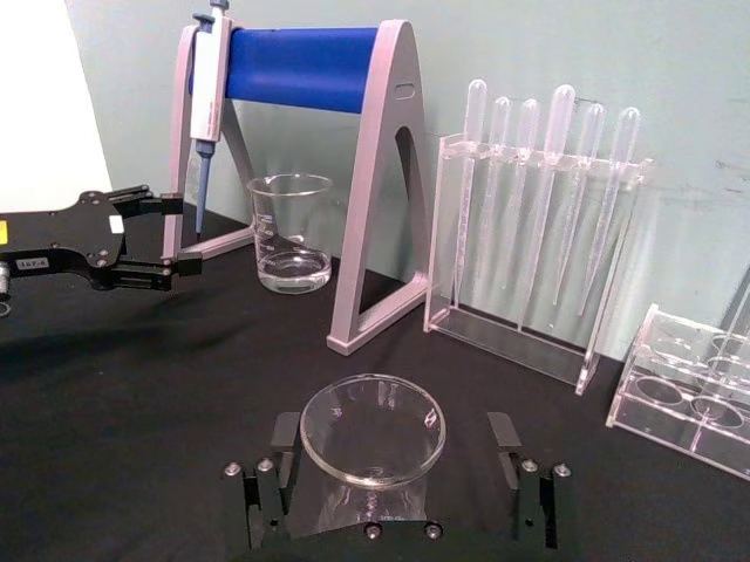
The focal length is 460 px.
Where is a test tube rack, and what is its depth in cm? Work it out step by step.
Pixel: (522, 210)
Edge pixels: (491, 351), (564, 86)
Size in pixels = sqrt((564 - 491)**2 + (351 - 86)**2) = 275 px
Physical size ~ 22.9 cm
Distance = focal length * physical size / size in pixels = 460 * 22.9 / 275 = 38.3 cm
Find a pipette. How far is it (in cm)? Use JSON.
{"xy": [628, 120], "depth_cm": 30.2}
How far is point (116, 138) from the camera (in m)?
0.918
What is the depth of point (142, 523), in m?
0.269
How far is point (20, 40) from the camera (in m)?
0.818
